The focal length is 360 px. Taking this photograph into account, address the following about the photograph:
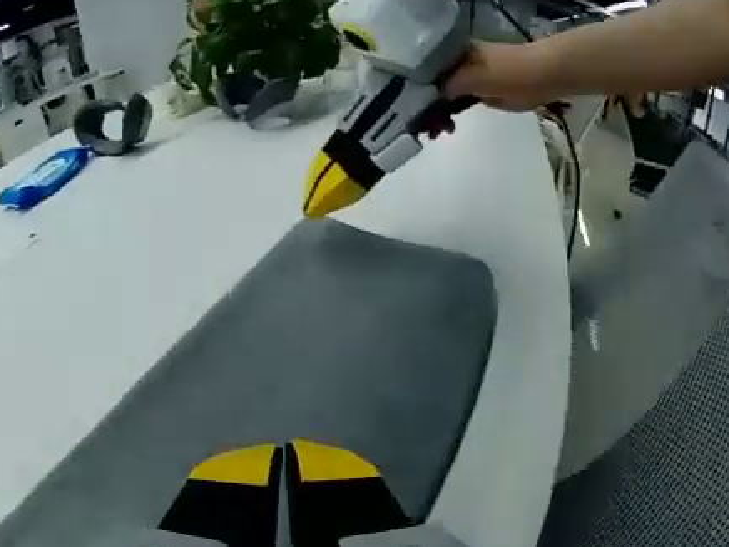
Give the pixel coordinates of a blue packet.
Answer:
(42,179)

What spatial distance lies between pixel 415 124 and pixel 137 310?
0.818 feet

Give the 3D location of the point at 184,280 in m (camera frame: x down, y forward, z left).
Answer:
(0.005, 0.268, 0.149)

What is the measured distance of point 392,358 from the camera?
8.84 inches

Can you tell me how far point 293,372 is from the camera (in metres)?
0.209

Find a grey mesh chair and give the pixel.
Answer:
[711, 427]

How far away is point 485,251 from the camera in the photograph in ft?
1.079

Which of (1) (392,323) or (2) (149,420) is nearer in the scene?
(2) (149,420)

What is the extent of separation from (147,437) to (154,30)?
3347mm

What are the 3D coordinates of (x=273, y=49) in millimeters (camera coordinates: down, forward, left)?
(-407, 532, 145)

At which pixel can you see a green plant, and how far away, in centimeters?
[270,29], 51.3 centimeters

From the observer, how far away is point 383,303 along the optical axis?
0.260 m

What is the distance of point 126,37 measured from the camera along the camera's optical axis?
2086 millimetres

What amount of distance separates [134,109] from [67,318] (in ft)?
1.344

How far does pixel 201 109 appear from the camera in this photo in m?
0.651

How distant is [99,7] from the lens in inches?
75.27

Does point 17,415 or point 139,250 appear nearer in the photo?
point 17,415

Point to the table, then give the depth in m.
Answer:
(109, 308), 0.236 m

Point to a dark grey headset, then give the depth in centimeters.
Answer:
(112,126), 60.0 centimeters

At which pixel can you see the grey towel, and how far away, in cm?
(310, 360), 21.7 cm

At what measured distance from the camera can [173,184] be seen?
39.6 cm

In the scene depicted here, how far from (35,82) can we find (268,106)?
3.306 meters

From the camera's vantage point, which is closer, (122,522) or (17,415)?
(122,522)
